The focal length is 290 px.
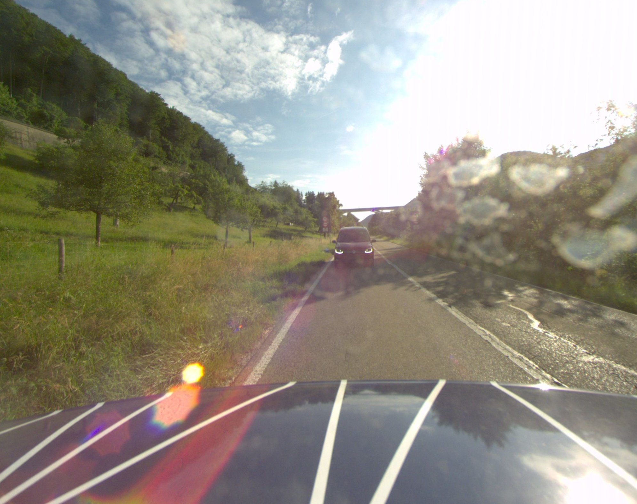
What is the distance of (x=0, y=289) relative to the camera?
18.6ft

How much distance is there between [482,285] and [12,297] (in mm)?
10482

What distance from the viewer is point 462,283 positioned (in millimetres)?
8647

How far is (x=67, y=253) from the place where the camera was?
10.3 m

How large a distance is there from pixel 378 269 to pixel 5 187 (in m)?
36.3

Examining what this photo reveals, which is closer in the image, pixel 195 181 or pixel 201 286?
pixel 201 286

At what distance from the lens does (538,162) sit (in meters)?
15.4

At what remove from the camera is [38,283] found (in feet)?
19.5

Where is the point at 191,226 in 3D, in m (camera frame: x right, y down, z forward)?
(-13.79, -2.93, 33.69)

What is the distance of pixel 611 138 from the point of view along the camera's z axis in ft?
32.6

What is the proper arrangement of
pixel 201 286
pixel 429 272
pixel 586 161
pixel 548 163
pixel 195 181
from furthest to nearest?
pixel 195 181
pixel 548 163
pixel 586 161
pixel 429 272
pixel 201 286

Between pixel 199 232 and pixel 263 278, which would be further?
pixel 199 232

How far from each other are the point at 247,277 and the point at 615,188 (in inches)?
546

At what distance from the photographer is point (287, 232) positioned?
5084 cm

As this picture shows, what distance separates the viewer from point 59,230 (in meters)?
16.1

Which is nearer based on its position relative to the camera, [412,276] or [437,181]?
[412,276]

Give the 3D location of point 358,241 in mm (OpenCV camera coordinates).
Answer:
(2100, -521, 14549)

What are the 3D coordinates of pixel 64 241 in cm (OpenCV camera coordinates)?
(-1171, -56, 1476)

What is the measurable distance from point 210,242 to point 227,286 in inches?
722

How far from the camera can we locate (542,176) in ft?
45.8

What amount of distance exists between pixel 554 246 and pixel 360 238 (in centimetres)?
1033

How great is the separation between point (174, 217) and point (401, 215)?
3411cm

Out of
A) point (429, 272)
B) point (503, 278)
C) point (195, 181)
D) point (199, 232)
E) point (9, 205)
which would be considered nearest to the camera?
point (503, 278)
